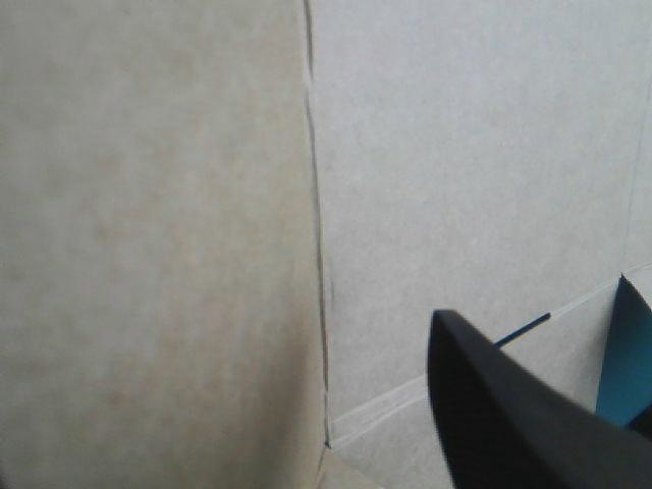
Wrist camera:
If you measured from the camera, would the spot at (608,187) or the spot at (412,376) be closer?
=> The spot at (412,376).
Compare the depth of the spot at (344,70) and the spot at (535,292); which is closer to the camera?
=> The spot at (344,70).
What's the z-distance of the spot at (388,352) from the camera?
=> About 0.165 m.
